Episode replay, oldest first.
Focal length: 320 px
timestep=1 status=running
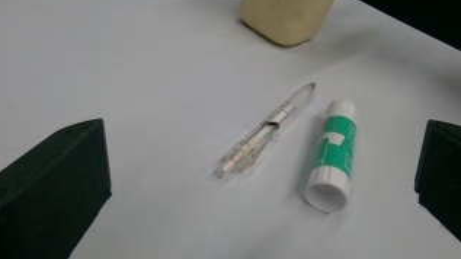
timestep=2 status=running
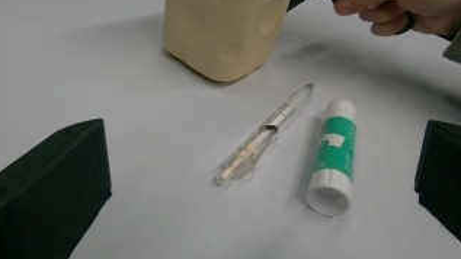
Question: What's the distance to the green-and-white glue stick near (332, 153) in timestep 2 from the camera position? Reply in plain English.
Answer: The z-distance from the camera to the green-and-white glue stick near (332, 153) in timestep 2 is 8.0 inches.

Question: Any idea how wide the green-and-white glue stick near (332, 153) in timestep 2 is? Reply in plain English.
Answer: In reality, the green-and-white glue stick near (332, 153) in timestep 2 is 0.9 inches wide.

